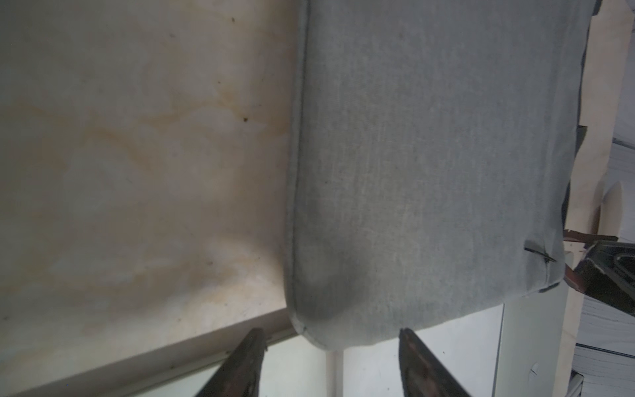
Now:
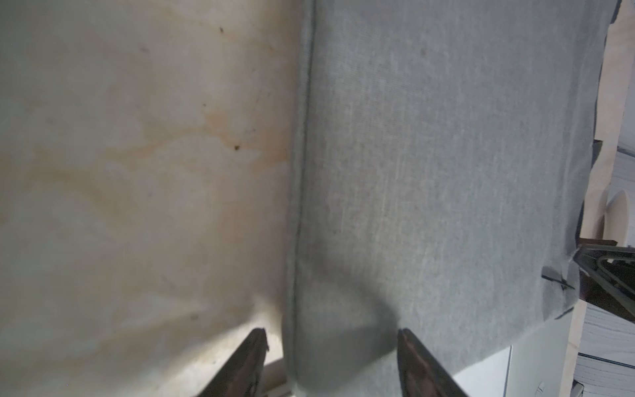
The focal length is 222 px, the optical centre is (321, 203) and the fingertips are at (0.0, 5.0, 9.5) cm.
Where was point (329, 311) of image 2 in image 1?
[323, 251]
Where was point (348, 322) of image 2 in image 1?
[339, 262]
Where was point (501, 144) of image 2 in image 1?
[477, 120]
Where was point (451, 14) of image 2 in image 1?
[428, 4]
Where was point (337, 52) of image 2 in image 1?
[327, 34]
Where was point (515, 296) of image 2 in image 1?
[495, 261]
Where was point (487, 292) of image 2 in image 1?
[467, 253]
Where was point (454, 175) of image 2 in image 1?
[432, 143]
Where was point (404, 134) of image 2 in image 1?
[384, 103]
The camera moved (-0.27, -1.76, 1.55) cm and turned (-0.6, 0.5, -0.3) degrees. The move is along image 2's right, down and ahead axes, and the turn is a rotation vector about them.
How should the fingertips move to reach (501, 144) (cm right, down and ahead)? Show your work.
Same point in image 1: (477, 120)
Lens distortion: small
With the camera's turn undone = (477, 120) rotated by (0.6, -0.5, 0.3) degrees = (475, 119)
Parallax in x = 475 - 501 = -26 px
Pixels from centre = 475 - 321 = 154 px
Depth = (focal length × move right - pixels from centre × move ahead) / parallax = (222 × (-0.27) - 154 × 1.55) / (-26) = (-59.94 - 238.7) / (-26) = -298.64 / (-26) = 11.5 cm
Right of the camera ≈ 9.3 cm
Down from the camera ≈ -2.9 cm
Offset = (right, down, depth) - fingertips = (9.3, -2.9, 11.5) - (0.0, 5.0, 9.5) = (9.3, -7.9, 2.0) cm
Between the fingers? no
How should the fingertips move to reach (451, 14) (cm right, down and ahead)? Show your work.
Same point in image 1: (428, 4)
Lens distortion: small
With the camera's turn undone = (428, 4) rotated by (0.6, -0.5, 0.3) degrees = (428, 1)
Parallax in x = 428 - 451 = -23 px
Pixels from centre = 428 - 321 = 107 px
Depth = (focal length × move right - pixels from centre × move ahead) / parallax = (222 × (-0.27) - 107 × 1.55) / (-23) = (-59.94 - 165.85) / (-23) = -225.79 / (-23) = 9.8 cm
Right of the camera ≈ 5.8 cm
Down from the camera ≈ -7.9 cm
Offset = (right, down, depth) - fingertips = (5.8, -7.9, 9.8) - (0.0, 5.0, 9.5) = (5.8, -12.9, 0.3) cm
Between the fingers? no
